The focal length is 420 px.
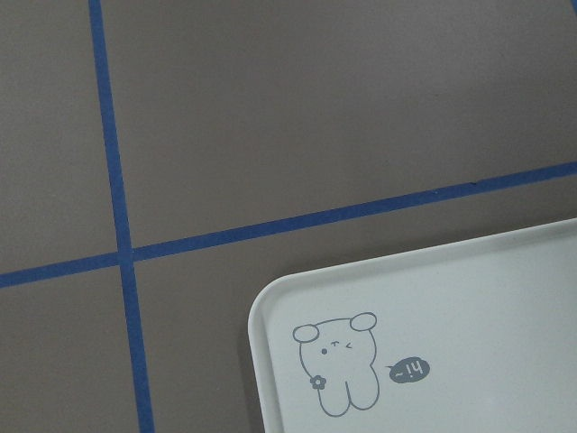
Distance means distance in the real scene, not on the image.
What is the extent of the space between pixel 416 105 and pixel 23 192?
0.309 m

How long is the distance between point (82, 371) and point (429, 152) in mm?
299

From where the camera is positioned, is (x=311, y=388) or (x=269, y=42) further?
(x=269, y=42)

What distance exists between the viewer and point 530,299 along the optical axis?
0.987 ft

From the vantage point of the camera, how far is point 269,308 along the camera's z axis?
0.970 feet

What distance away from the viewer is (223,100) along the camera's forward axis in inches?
13.05

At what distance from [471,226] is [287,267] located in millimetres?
141

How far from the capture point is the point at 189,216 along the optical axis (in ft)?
1.025

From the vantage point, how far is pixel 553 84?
13.33 inches

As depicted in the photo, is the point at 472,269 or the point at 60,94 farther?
the point at 60,94

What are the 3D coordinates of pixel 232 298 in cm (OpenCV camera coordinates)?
(-4.1, 5.7, 30.1)

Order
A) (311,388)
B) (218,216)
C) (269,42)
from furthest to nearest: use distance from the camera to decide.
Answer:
(269,42), (218,216), (311,388)

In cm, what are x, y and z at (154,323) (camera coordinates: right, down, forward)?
(-9.5, 7.4, 29.6)

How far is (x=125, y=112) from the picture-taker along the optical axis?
1.077 feet

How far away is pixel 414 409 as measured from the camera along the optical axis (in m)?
0.285

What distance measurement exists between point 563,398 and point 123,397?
30.4cm

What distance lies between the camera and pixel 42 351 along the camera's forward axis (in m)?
0.292

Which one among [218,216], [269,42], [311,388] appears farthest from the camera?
[269,42]

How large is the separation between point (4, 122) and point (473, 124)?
1.203 feet

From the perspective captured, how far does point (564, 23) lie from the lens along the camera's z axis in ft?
1.149

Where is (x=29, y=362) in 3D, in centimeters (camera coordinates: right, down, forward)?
(-18.1, 10.0, 29.0)

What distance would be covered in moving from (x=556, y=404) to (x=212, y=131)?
31.6cm

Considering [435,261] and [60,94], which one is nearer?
[435,261]
